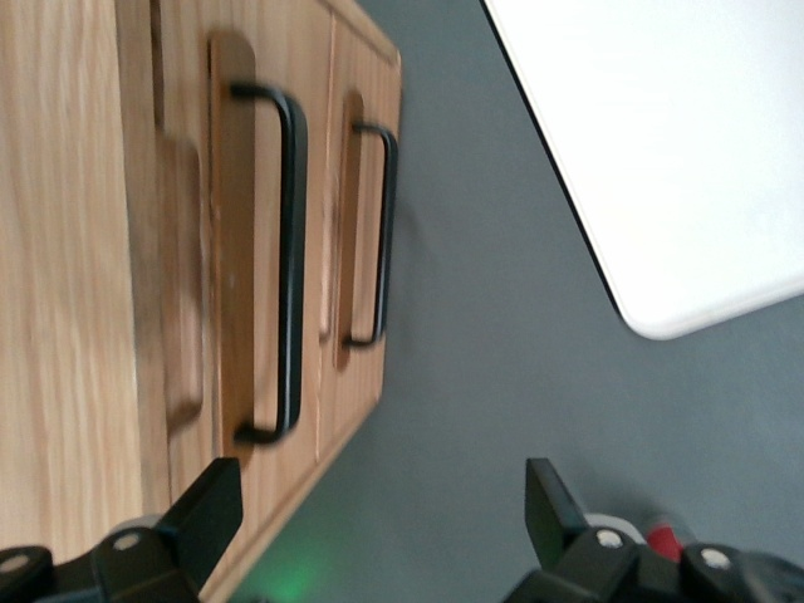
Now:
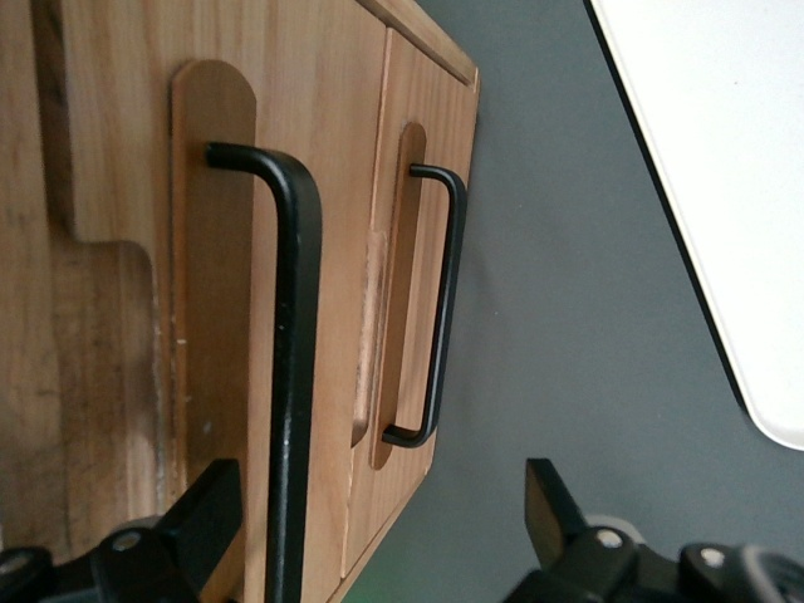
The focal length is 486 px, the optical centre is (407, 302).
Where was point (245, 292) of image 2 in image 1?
[252, 190]
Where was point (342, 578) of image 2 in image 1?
[316, 460]
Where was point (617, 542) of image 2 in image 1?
on the gripper
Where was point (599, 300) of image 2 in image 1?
[507, 237]
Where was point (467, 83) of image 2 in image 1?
[392, 63]
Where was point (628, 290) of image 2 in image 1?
[528, 227]
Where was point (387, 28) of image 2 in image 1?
[332, 14]
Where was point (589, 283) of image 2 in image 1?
[499, 223]
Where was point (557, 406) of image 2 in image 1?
[480, 328]
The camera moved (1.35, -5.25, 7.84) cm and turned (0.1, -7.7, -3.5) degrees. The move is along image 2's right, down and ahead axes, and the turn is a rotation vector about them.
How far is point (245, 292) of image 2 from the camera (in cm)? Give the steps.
Match in image 1: (252, 190)
Lens distortion: small
With the camera's turn undone = (252, 190) rotated by (-0.1, 7.7, 3.5) degrees = (328, 187)
Disparity in y = 187 − 292 = -105 px
Pixels from centre = 187 − 302 = -115 px
Depth = (focal length × move down − pixels from centre × move ahead) ÷ disparity = (486 × (-5.25) − (-115) × 7.84) ÷ (-105) = (-2551.5 − (-901.6)) ÷ (-105) = -1649.9 ÷ (-105) = 15.7 cm
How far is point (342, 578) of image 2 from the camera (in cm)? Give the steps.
Match in image 1: (316, 460)
Lens distortion: small
With the camera's turn undone = (316, 460) rotated by (-0.1, 7.7, 3.5) degrees = (373, 454)
Disparity in y = 454 − 578 = -124 px
Pixels from centre = 454 − 302 = 152 px
Depth = (focal length × move down − pixels from centre × move ahead) ÷ disparity = (486 × (-5.25) − 152 × 7.84) ÷ (-124) = (-2551.5 − 1191.68) ÷ (-124) = -3743.18 ÷ (-124) = 30.2 cm
